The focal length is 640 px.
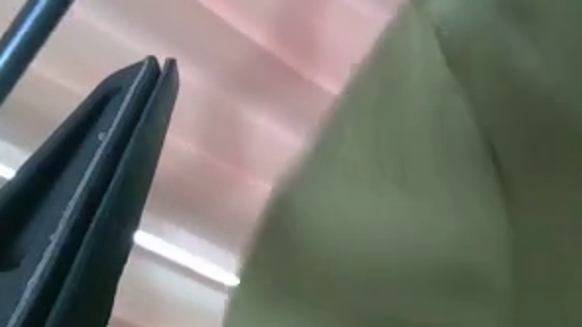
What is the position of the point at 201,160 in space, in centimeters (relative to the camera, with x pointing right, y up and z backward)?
(-10.8, 0.6, -80.7)

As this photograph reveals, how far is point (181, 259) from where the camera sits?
0.816m

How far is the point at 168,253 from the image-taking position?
80.8 cm

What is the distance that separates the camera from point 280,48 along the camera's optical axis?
0.801m

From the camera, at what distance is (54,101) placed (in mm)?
716

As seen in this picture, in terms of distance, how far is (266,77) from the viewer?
80.5 centimetres

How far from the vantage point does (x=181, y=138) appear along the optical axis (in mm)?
797

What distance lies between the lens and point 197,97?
30.53 inches

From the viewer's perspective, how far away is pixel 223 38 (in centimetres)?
76.8

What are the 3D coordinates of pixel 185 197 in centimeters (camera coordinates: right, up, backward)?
(-12.7, -4.0, -80.8)

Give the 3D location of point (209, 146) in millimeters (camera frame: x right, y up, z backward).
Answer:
(-99, 22, -804)

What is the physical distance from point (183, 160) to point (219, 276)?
0.158m

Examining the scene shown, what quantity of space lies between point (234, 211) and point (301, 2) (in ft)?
0.916

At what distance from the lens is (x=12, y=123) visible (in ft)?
2.317
